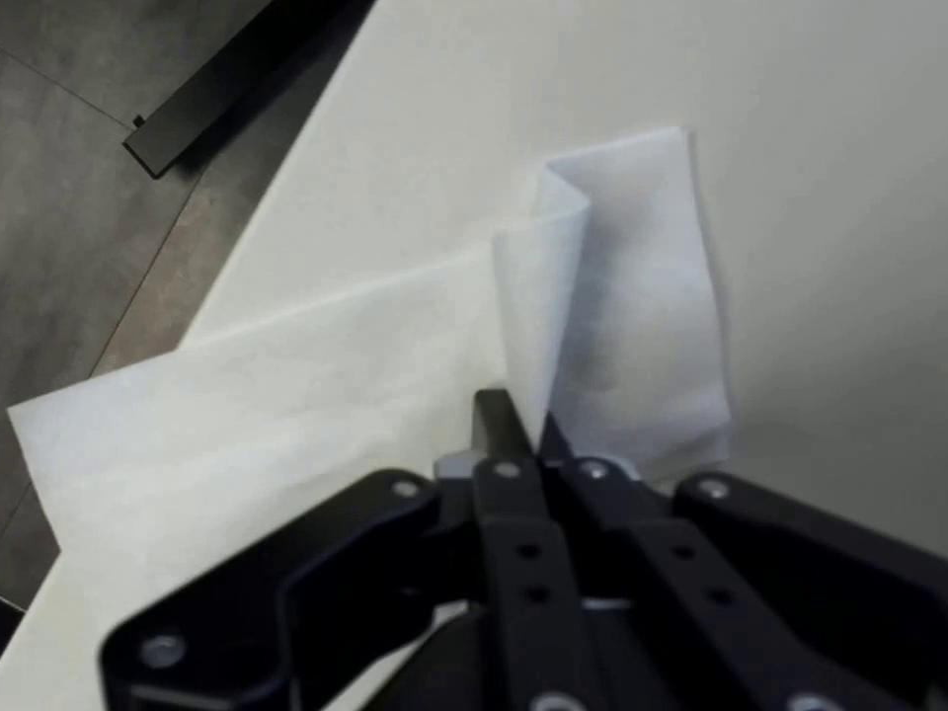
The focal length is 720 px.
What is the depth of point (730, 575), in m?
0.092
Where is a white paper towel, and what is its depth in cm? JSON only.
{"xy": [195, 445], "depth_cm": 17.8}
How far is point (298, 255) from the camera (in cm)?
17.1
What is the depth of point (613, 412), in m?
0.175
